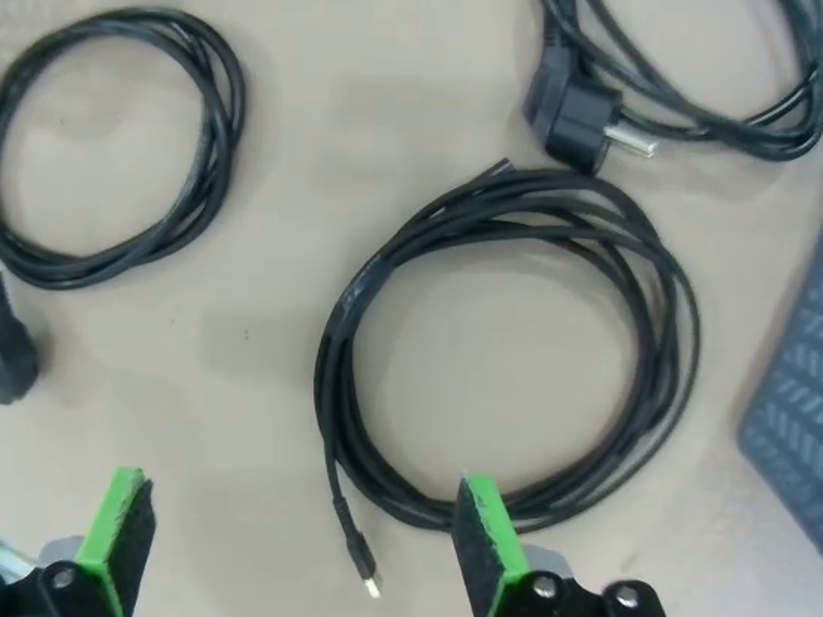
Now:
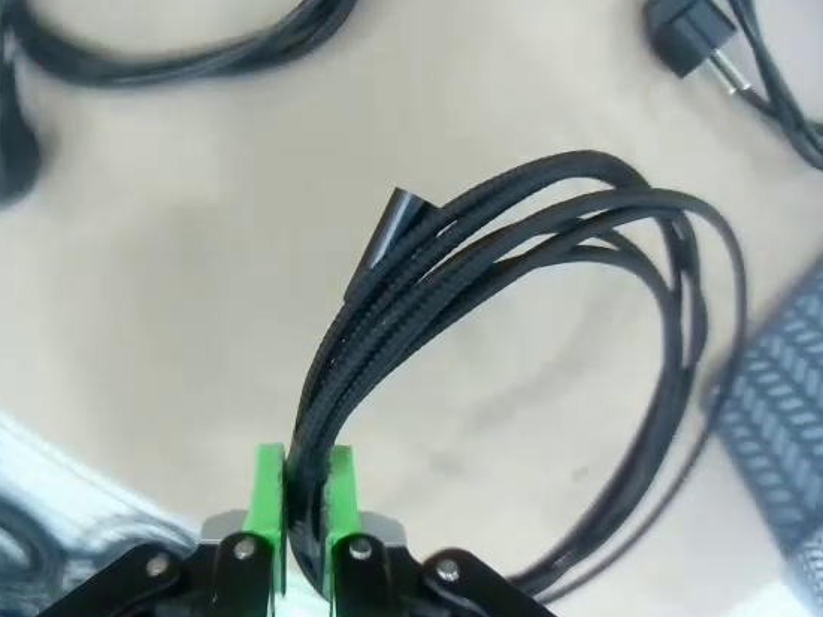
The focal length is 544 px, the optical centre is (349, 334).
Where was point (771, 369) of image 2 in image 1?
[800, 384]
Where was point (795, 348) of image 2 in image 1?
[819, 349]
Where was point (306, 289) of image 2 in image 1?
[275, 431]
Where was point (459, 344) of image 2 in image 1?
[436, 456]
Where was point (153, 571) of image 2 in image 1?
on the gripper
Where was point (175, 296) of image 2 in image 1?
[170, 457]
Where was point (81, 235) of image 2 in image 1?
[86, 414]
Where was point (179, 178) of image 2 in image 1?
[146, 353]
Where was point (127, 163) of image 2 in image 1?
[104, 348]
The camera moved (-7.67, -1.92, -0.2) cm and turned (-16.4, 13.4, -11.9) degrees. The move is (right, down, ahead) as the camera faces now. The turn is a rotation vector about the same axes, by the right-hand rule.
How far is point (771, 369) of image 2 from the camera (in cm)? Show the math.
Match in image 1: (800, 384)
Lens distortion: too large to triangulate
Depth ~ 22.9 cm
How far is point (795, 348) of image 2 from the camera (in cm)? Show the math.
Match in image 1: (819, 349)
Lens distortion: too large to triangulate
Depth ~ 22.0 cm
